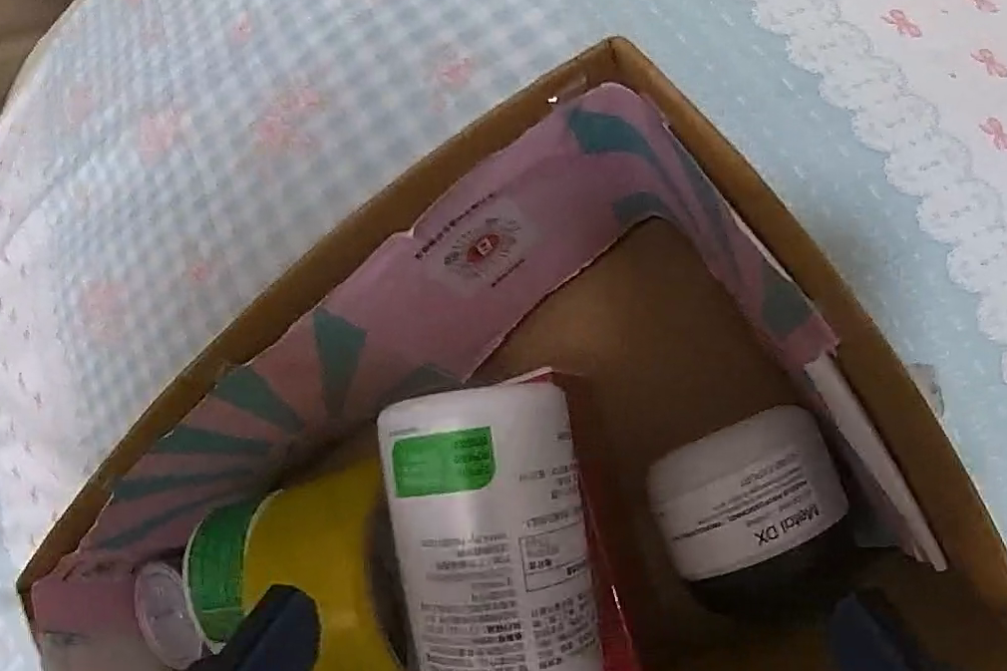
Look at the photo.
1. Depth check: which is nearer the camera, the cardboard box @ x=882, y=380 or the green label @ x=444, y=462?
cardboard box
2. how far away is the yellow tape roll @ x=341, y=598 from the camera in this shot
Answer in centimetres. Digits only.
14.3
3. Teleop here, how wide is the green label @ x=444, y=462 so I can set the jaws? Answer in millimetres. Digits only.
13
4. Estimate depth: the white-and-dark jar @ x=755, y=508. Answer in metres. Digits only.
0.152
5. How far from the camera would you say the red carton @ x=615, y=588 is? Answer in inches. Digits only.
6.9
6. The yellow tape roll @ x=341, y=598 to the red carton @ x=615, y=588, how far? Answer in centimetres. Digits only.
7.9
